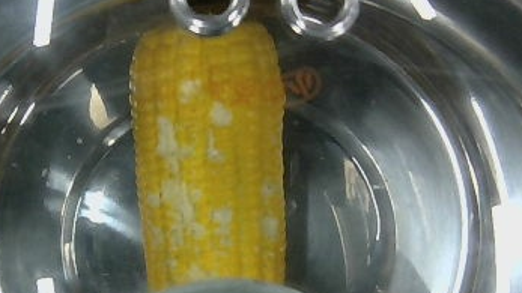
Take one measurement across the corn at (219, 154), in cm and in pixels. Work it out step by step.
True span ≈ 4.9 cm
Endpoints: (135, 161), (282, 150)
Apparent span = sqrt((282 - 135)^2 + (161 - 150)^2) = 147 px
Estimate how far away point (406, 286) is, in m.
0.279
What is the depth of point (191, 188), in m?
0.222
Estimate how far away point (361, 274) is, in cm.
28.4
